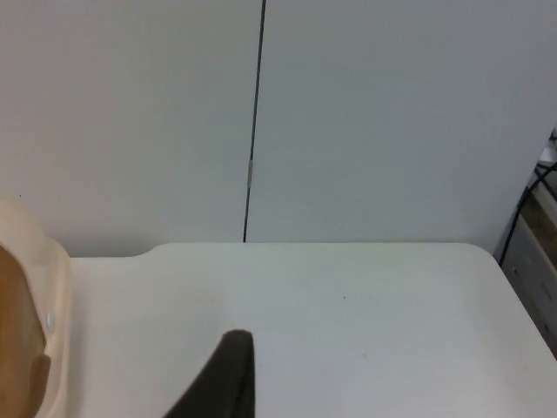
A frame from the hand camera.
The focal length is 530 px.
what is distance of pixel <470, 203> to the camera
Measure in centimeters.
It's about 77.0 centimeters away.

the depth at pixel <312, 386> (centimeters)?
It's roughly 59.0 centimeters from the lens.

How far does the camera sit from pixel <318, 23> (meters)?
It's about 0.566 meters away.

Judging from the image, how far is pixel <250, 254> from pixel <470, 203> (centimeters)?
Best guess: 32.6 centimeters.

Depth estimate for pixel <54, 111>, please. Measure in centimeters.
That's 60.2 centimeters.

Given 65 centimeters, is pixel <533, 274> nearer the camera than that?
no

